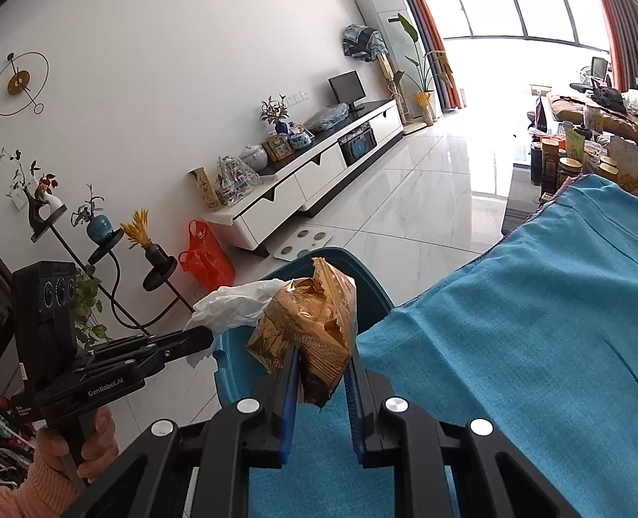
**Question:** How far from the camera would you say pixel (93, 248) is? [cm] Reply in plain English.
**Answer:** The distance between the lens and pixel (93, 248) is 119 centimeters.

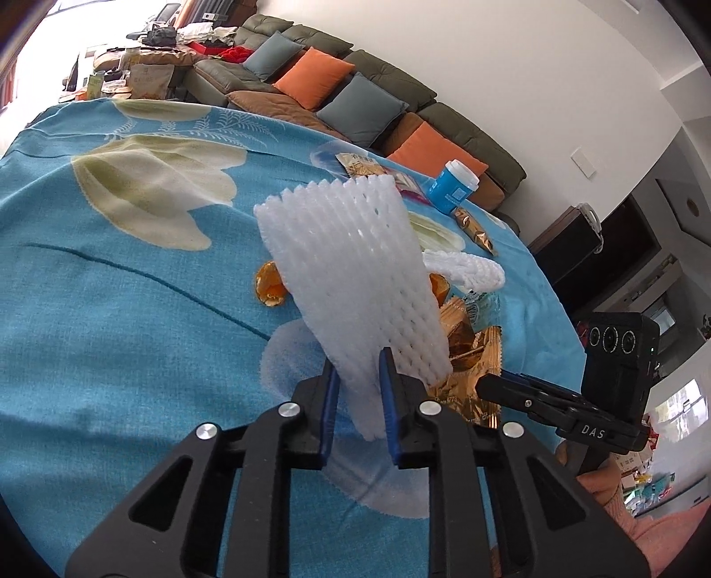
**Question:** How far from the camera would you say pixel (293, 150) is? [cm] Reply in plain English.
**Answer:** The distance between the lens and pixel (293, 150) is 26 centimeters.

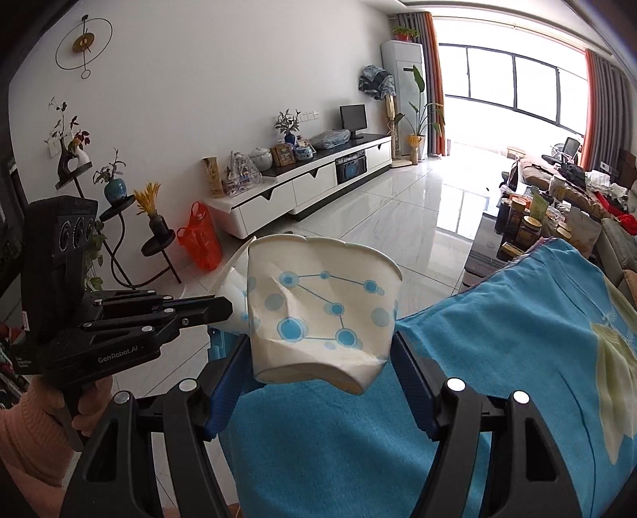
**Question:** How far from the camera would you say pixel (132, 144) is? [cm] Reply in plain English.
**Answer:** The distance between the lens and pixel (132, 144) is 101 centimeters.

